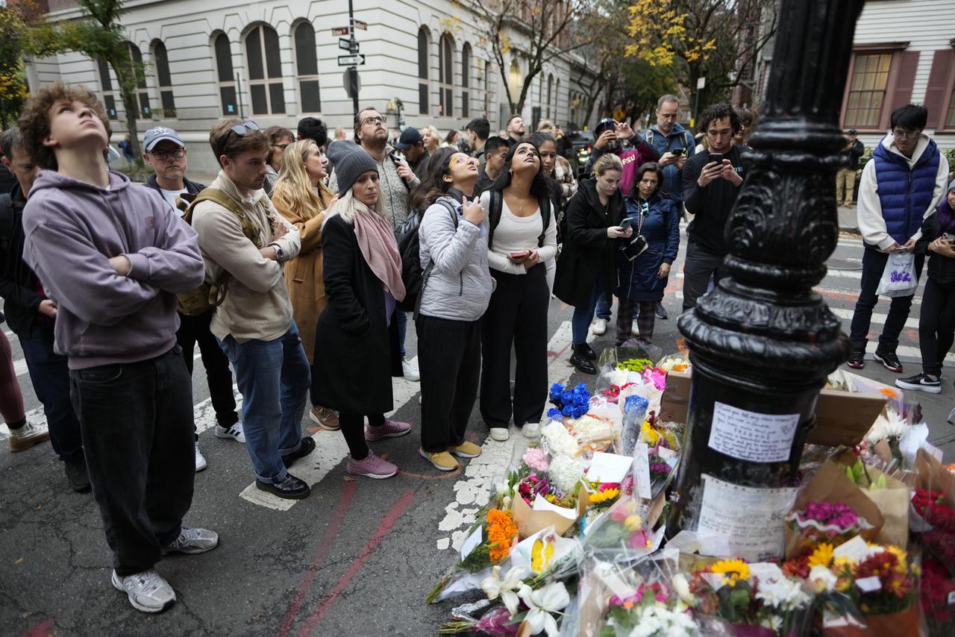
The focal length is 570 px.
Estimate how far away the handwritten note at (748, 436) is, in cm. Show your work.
Edge pixels: (710, 428), (793, 440)
True span: about 26.4 cm
Apparent span = sqrt((793 - 710)^2 + (440 - 428)^2) = 84 px
Depth = focal length * true span / apparent span = 570 * 26.4 / 84 = 179.1 cm
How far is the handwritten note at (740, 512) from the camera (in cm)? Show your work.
Edge pixels: (699, 514), (784, 526)
True span: about 28.4 cm
Apparent span = sqrt((784 - 699)^2 + (526 - 514)^2) = 86 px
Depth = focal length * true span / apparent span = 570 * 28.4 / 86 = 188.2 cm
